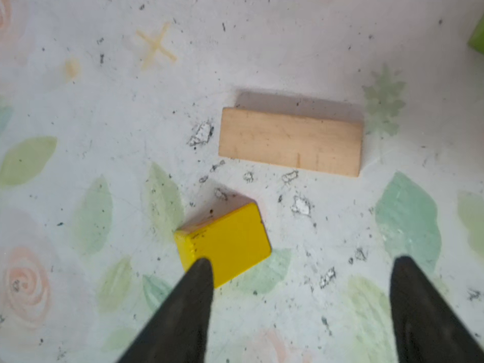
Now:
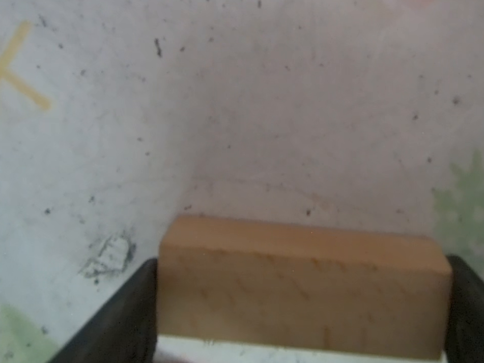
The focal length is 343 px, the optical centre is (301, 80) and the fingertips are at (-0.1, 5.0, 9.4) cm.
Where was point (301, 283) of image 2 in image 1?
[286, 129]
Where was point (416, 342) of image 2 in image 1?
[344, 163]
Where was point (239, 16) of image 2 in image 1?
[260, 7]
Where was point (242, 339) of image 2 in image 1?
[257, 160]
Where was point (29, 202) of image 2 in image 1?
[166, 108]
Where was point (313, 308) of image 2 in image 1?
[292, 142]
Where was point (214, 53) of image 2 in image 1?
[249, 26]
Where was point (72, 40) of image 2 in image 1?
[186, 28]
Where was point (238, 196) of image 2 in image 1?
[262, 97]
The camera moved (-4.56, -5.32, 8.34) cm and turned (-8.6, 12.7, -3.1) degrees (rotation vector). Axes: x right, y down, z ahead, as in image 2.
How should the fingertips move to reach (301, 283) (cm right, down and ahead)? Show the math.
Match in image 1: (286, 129)
Lens distortion: small
With the camera's turn undone = (286, 129) rotated by (8.6, -12.7, 3.1) degrees = (207, 75)
Shift in y = 75 - 283 = -208 px
Pixels from centre = 75 - 80 = -5 px
Depth = (focal length * move down - pixels from centre * move ahead) / shift = (343 * (-5.32) - (-5) * 8.34) / (-208) = (-1824.76 - (-41.7)) / (-208) = -1783.06 / (-208) = 8.6 cm
Right of the camera ≈ 0.0 cm
Down from the camera ≈ 4.7 cm
From the fingertips = (right, down, depth) - fingertips = (0.0, 4.7, 8.6) - (-0.1, 5.0, 9.4) = (0.1, -0.3, -0.8) cm
Would the fingertips close on that exact spot? yes
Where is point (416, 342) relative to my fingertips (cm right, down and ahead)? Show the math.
Match in image 1: (344, 163)
Lens distortion: small
With the camera's turn undone = (344, 163) rotated by (8.6, -12.7, 3.1) degrees = (264, 110)
Shift in y = 110 - 342 = -232 px
Pixels from centre = 110 - 80 = 30 px
Depth = (focal length * move down - pixels from centre * move ahead) / shift = (343 * (-5.32) - 30 * 8.34) / (-232) = (-1824.76 - 250.2) / (-232) = -2074.96 / (-232) = 8.9 cm
Right of the camera ≈ 3.0 cm
Down from the camera ≈ 6.4 cm
From the fingertips = (right, down, depth) - fingertips = (3.0, 6.4, 8.9) - (-0.1, 5.0, 9.4) = (3.1, 1.4, -0.5) cm
Would the fingertips close on that exact spot? maybe
